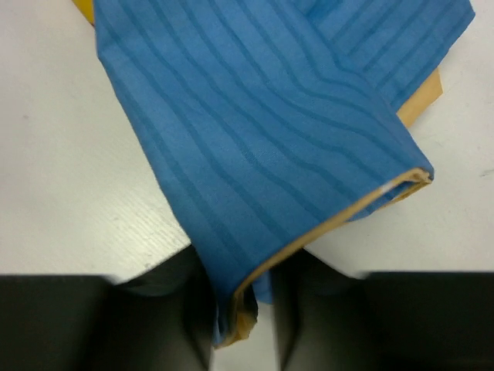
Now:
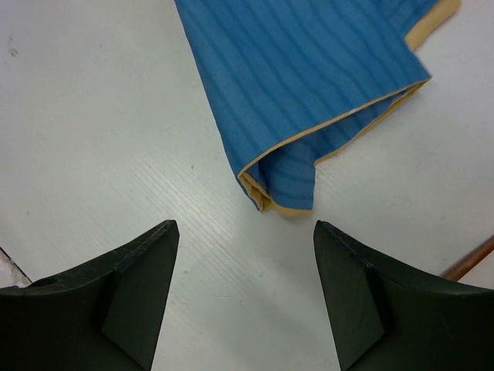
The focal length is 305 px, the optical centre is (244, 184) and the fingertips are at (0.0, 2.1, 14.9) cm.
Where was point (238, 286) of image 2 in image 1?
out of view
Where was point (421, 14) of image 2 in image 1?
[404, 98]
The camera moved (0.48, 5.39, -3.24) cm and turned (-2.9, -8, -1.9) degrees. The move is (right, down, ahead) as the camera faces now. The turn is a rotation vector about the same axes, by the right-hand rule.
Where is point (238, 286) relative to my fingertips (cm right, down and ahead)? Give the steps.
Match in image 1: out of view, so can't triangulate
Estimated depth ≈ 23.2 cm
Right of the camera = (x - centre x) · depth / focal length = (238 - 244) · 23.2 / 305 = -0.5 cm
Down from the camera = (y - centre y) · depth / focal length = (286 - 184) · 23.2 / 305 = 7.8 cm
Offset = (right, down, depth) - fingertips = (-0.5, 7.8, 23.2) - (0.0, 2.1, 14.9) = (-0.5, 5.7, 8.3) cm
Between the fingers? no
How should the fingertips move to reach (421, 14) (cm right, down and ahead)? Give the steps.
Match in image 1: (404, 98)
Lens distortion: small
Corrected for the turn = (404, 98) rotated by (2.9, 8, 1.9) degrees = (470, 79)
Parallax in y = 79 - 14 = 65 px
Pixels from centre = 79 - 184 = -105 px
Depth = (focal length · move down - pixels from centre · move ahead) / parallax = (305 · 5.39 - (-105) · (-3.24)) / 65 = (1643.95 - 340.2) / 65 = 1303.75 / 65 = 20.1 cm
Right of the camera ≈ 11.9 cm
Down from the camera ≈ -11.4 cm
Offset = (right, down, depth) - fingertips = (11.9, -11.4, 20.1) - (0.0, 2.1, 14.9) = (11.9, -13.5, 5.2) cm
Between the fingers? no
